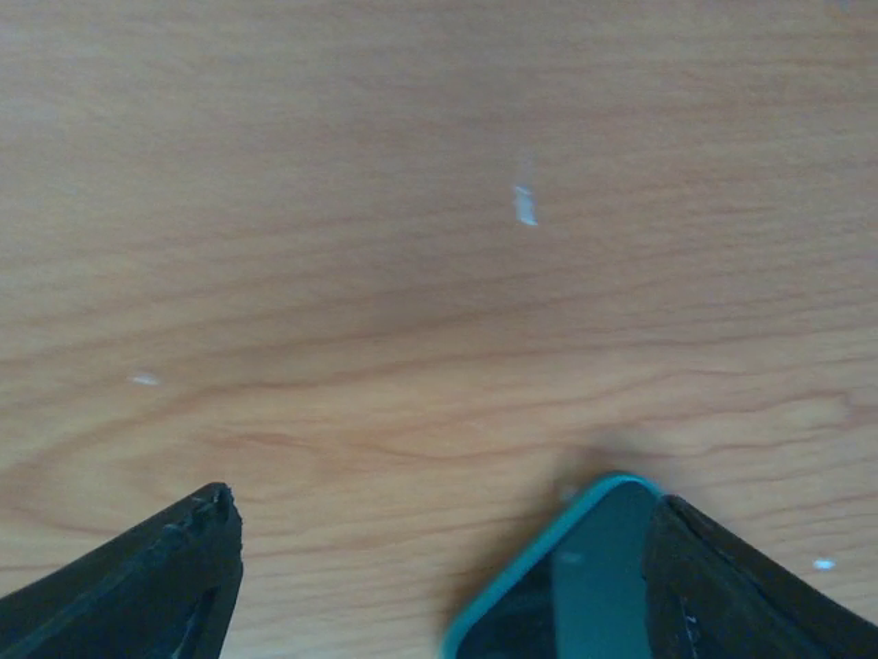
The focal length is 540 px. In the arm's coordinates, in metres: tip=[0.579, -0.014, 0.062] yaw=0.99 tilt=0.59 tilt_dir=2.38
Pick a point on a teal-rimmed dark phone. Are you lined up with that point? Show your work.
Teal-rimmed dark phone: pixel (583, 584)
Where the gripper would land: (427, 468)
Gap right in the image ~ 0.040 m
Gap up in the image ~ -0.030 m
Image right, in the arm's axes = (cos(yaw), sin(yaw)) = (cos(0.99), sin(0.99)) = (0.549, 0.836)
Image up, in the arm's axes = (-sin(yaw), cos(yaw)) = (-0.836, 0.549)
Move = gap right * image right + gap up * image up = 0.040 * (0.549, 0.836) + (-0.030) * (-0.836, 0.549) = (0.047, 0.017) m
Goal = tip + move = (0.579, -0.014) + (0.047, 0.017) = (0.626, 0.003) m
Length of the move = sqrt(0.047**2 + 0.017**2) = 0.050 m
Lined up (within 0.02 m)? 0.050 >= 0.02, so no
